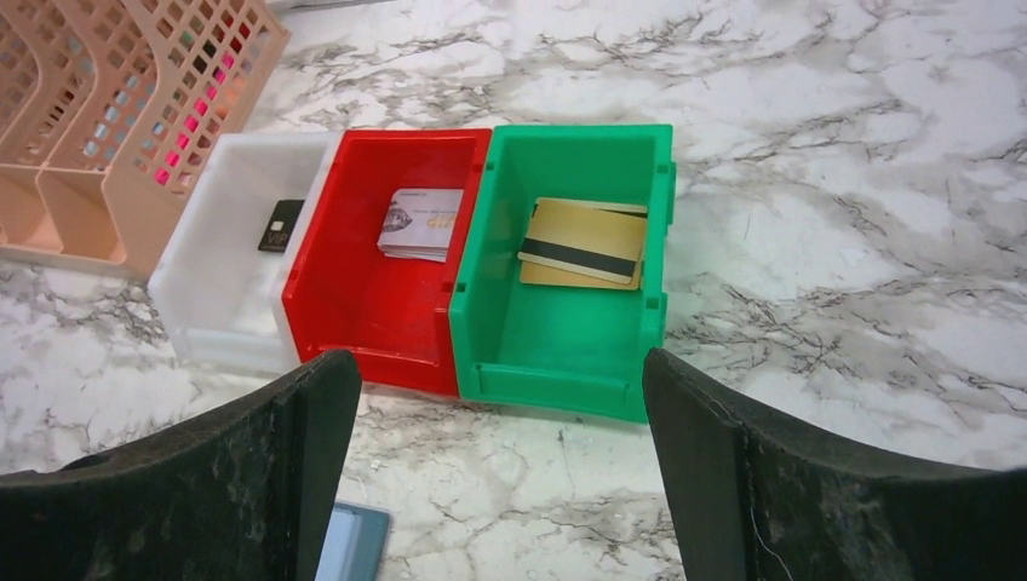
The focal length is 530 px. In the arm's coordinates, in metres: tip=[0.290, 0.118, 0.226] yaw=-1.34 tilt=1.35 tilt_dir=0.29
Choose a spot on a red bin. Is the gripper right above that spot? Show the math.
Red bin: at (365, 315)
Spot straight below the gripper: (590, 471)
Error right in the image ~ -0.168 m
Error up in the image ~ 0.123 m
Image right, in the arm's axes = (cos(yaw), sin(yaw)) = (cos(-1.34), sin(-1.34)) = (0.229, -0.973)
Image up, in the arm's axes = (-sin(yaw), cos(yaw)) = (0.973, 0.229)
Move = error right * image right + error up * image up = -0.168 * (0.229, -0.973) + 0.123 * (0.973, 0.229) = (0.081, 0.192) m
New position = tip + move = (0.290, 0.118) + (0.081, 0.192) = (0.371, 0.310) m
Length of the move = sqrt(0.081**2 + 0.192**2) = 0.208 m
Lined up (within 0.02 m)? 0.208 >= 0.02, so no
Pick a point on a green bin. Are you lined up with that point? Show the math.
Green bin: at (558, 340)
Spot straight below the gripper: (590, 471)
Error right in the image ~ -0.015 m
Error up in the image ~ 0.088 m
Image right, in the arm's axes = (cos(yaw), sin(yaw)) = (cos(-1.34), sin(-1.34)) = (0.229, -0.973)
Image up, in the arm's axes = (-sin(yaw), cos(yaw)) = (0.973, 0.229)
Move = error right * image right + error up * image up = -0.015 * (0.229, -0.973) + 0.088 * (0.973, 0.229) = (0.082, 0.035) m
New position = tip + move = (0.290, 0.118) + (0.082, 0.035) = (0.372, 0.153) m
Length of the move = sqrt(0.082**2 + 0.035**2) = 0.089 m
Lined up (within 0.02 m)? 0.089 >= 0.02, so no
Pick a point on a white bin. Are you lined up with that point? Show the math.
White bin: at (223, 304)
Spot straight below the gripper: (590, 471)
Error right in the image ~ -0.295 m
Error up in the image ~ 0.141 m
Image right, in the arm's axes = (cos(yaw), sin(yaw)) = (cos(-1.34), sin(-1.34)) = (0.229, -0.973)
Image up, in the arm's axes = (-sin(yaw), cos(yaw)) = (0.973, 0.229)
Move = error right * image right + error up * image up = -0.295 * (0.229, -0.973) + 0.141 * (0.973, 0.229) = (0.070, 0.319) m
New position = tip + move = (0.290, 0.118) + (0.070, 0.319) = (0.360, 0.437) m
Length of the move = sqrt(0.070**2 + 0.319**2) = 0.327 m
Lined up (within 0.02 m)? 0.327 >= 0.02, so no
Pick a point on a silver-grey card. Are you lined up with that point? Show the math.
Silver-grey card: at (419, 223)
Spot straight below the gripper: (590, 471)
Error right in the image ~ -0.121 m
Error up in the image ~ 0.192 m
Image right, in the arm's axes = (cos(yaw), sin(yaw)) = (cos(-1.34), sin(-1.34)) = (0.229, -0.973)
Image up, in the arm's axes = (-sin(yaw), cos(yaw)) = (0.973, 0.229)
Move = error right * image right + error up * image up = -0.121 * (0.229, -0.973) + 0.192 * (0.973, 0.229) = (0.159, 0.162) m
New position = tip + move = (0.290, 0.118) + (0.159, 0.162) = (0.449, 0.280) m
Length of the move = sqrt(0.159**2 + 0.162**2) = 0.227 m
Lined up (within 0.02 m)? 0.227 >= 0.02, so no
